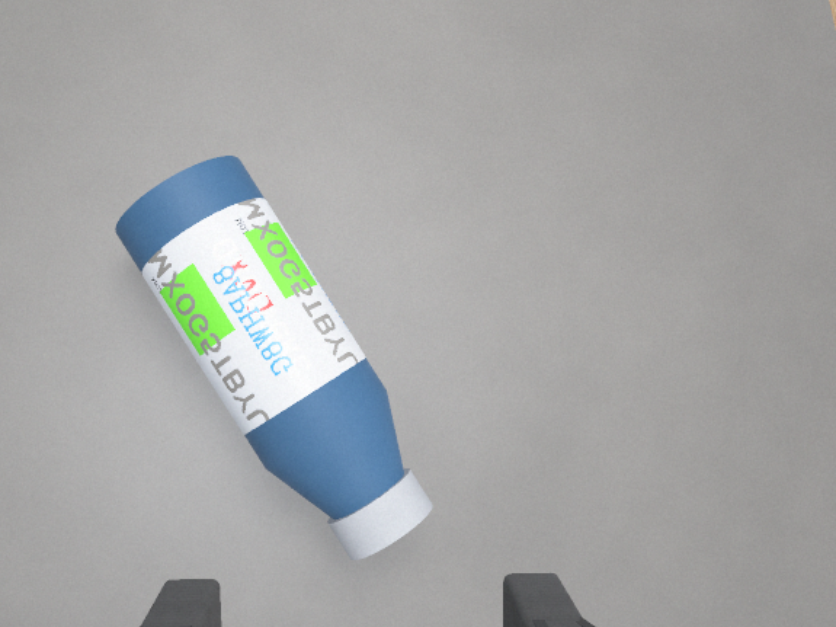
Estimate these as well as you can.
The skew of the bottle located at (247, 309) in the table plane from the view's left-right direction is 57°.
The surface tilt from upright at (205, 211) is 85°.
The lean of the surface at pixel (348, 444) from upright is 69°.
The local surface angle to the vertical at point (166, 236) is 60°.
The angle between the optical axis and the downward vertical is 15°.
